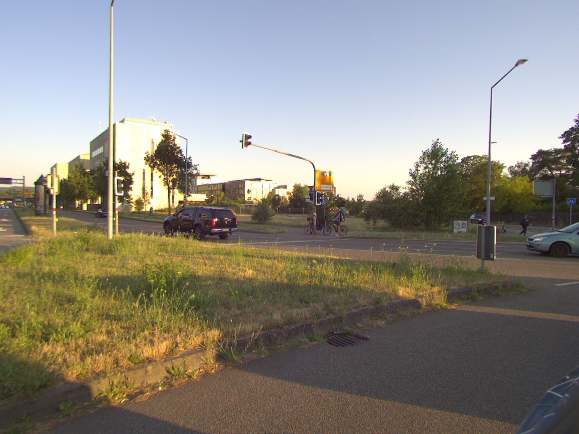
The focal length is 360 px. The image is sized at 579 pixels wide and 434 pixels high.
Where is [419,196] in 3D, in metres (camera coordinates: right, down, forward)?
(11.01, -1.65, 31.25)

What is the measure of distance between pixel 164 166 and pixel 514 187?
6151 centimetres

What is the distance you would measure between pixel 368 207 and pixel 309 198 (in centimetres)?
788

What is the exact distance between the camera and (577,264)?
1149cm

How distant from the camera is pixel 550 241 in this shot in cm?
1450

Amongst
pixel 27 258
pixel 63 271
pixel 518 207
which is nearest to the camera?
pixel 63 271

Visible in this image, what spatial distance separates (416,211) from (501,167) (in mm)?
55946

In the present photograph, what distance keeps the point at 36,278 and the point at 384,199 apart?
1215 inches

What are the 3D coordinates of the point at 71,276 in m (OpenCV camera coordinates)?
(-3.93, 1.04, 6.30)

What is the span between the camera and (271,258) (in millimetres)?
9439

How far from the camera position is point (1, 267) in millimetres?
7323

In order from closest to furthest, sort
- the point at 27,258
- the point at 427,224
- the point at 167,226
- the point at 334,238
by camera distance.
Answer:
the point at 27,258 → the point at 167,226 → the point at 334,238 → the point at 427,224

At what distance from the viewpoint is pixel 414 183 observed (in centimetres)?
3232

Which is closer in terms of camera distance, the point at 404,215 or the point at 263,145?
the point at 263,145

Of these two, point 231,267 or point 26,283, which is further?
point 231,267

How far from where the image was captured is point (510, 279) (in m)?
7.54

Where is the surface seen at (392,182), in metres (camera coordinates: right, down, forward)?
(9.06, -2.92, 32.34)

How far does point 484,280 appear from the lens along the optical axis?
7.44 meters

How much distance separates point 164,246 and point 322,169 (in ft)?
55.1

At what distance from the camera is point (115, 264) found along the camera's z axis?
745 cm

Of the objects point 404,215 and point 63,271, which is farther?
point 404,215

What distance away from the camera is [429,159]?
31.8 m

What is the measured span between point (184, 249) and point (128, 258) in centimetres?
203
